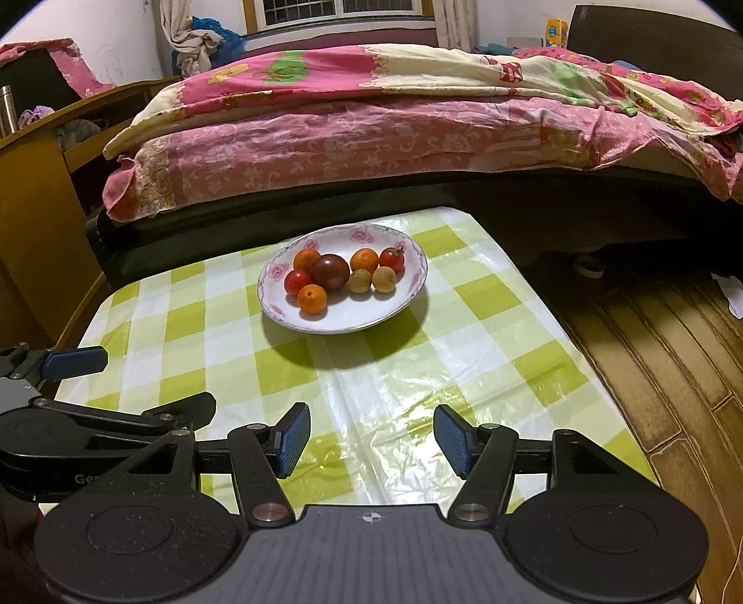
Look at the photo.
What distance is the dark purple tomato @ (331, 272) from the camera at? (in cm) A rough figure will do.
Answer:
In camera coordinates, the dark purple tomato @ (331, 272) has a depth of 34 centimeters.
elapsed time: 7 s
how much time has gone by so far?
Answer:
7 seconds have gone by.
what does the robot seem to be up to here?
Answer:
it looks like it's about to pick something from the plate or place something on it, though it hasn't grabbed anything yet.
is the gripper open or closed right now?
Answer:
it's open, with a clear gap between the two fingers.
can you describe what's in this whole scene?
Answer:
a black gripper is reaching over a table covered with a shiny green and white checkered cloth, where a floral-rimmed plate holds some round fruits or vegetables. behind it there's a bed with colorful pink and floral bedding under a window. there's wood-look flooring on the right and a wooden piece of furniture on the left.
